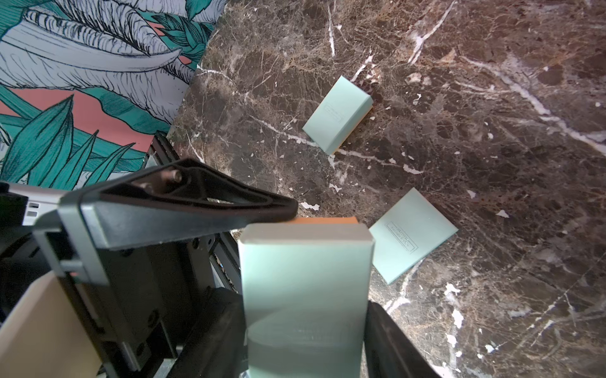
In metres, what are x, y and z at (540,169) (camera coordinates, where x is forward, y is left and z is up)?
(0.184, -0.209, 0.020)

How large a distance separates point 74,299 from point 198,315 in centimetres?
7.4

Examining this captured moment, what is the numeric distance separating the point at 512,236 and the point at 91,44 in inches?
29.44

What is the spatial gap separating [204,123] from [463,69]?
469 mm

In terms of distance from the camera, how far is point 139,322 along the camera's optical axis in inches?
4.07

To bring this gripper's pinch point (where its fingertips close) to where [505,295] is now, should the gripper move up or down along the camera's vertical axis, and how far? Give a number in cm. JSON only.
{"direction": "down", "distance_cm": 3.2}

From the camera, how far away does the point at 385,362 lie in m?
0.076

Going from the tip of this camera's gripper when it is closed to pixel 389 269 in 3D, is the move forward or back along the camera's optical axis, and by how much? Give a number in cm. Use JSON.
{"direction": "forward", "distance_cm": 12.0}

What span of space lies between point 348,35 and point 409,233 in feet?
0.887

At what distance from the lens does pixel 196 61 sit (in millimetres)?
585

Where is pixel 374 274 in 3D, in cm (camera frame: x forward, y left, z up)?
(24.8, -8.7, -8.7)

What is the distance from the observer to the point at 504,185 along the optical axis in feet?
0.643

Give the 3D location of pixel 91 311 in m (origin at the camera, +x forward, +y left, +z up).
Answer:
(0.097, 0.096, -0.050)

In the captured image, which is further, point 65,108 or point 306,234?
point 65,108

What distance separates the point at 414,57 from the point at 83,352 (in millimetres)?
359

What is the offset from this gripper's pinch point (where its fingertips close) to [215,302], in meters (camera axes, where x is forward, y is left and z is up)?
(0.066, 0.064, -0.026)

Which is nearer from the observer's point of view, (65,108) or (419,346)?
(419,346)

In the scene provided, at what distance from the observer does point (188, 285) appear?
14.5cm

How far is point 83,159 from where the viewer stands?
53.8cm

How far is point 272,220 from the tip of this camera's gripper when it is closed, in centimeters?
4.2

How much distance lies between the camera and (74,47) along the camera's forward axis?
430 mm

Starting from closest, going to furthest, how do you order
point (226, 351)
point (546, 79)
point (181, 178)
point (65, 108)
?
point (226, 351), point (181, 178), point (546, 79), point (65, 108)

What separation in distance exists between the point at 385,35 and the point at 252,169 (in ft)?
0.881

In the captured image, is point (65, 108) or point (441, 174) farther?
point (65, 108)

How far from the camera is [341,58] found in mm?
308

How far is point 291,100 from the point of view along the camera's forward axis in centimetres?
35.0

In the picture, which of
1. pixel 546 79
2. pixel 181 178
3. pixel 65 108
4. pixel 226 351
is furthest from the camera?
pixel 65 108
